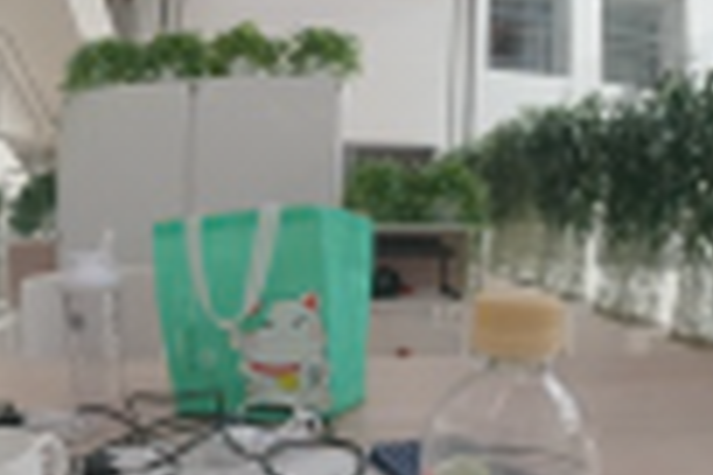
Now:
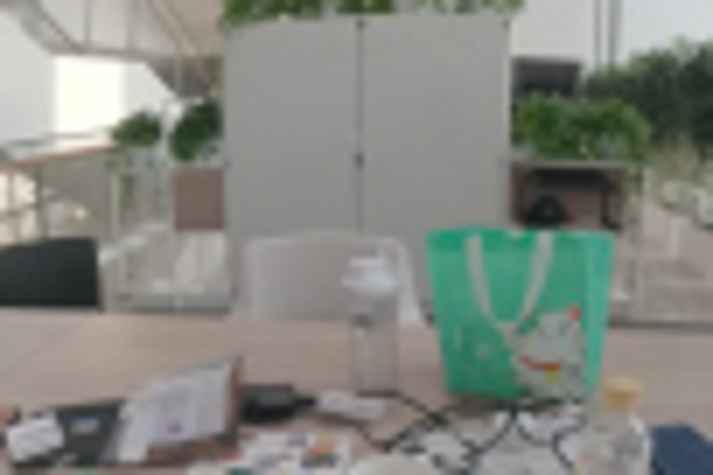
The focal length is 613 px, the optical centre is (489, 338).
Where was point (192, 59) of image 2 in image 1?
[50, 141]
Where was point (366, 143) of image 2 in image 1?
[195, 213]
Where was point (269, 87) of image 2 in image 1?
[102, 155]
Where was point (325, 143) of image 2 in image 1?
[154, 213]
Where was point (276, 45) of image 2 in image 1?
[111, 109]
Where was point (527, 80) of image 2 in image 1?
[378, 164]
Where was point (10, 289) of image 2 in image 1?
out of view
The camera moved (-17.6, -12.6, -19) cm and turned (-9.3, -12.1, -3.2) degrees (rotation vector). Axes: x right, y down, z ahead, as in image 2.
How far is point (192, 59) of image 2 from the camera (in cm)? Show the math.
Match in image 1: (50, 141)
Lens distortion: too large to triangulate
Depth ≈ 588.6 cm
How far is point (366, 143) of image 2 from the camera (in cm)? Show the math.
Match in image 1: (195, 213)
Lens distortion: too large to triangulate
Depth ≈ 305.1 cm
